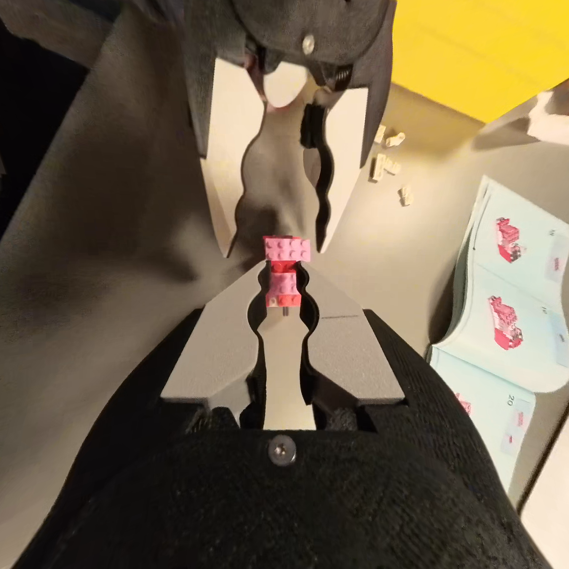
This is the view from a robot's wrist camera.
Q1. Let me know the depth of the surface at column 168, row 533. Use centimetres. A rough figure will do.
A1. 4 centimeters

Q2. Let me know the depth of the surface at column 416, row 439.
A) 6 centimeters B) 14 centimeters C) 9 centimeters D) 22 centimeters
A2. A

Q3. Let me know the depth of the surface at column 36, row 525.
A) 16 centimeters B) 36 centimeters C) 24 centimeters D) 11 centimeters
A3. A

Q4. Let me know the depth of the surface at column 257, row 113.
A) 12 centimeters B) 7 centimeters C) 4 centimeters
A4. A

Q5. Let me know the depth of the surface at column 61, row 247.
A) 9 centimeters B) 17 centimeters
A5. B

